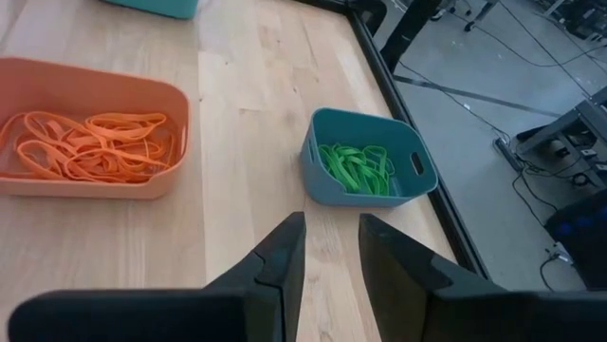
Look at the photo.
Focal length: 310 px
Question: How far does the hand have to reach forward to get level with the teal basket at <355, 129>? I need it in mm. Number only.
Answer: 285

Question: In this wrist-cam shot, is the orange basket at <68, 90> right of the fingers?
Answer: Nope

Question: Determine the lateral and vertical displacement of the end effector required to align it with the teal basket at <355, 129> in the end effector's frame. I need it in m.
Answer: right: 0.051 and down: 0.030

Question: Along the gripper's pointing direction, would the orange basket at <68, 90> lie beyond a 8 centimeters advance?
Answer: Yep

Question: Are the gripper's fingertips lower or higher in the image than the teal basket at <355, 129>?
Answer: Lower

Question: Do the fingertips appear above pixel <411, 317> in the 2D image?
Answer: Yep

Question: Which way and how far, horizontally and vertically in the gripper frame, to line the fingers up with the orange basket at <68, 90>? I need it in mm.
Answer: left: 218 and up: 29

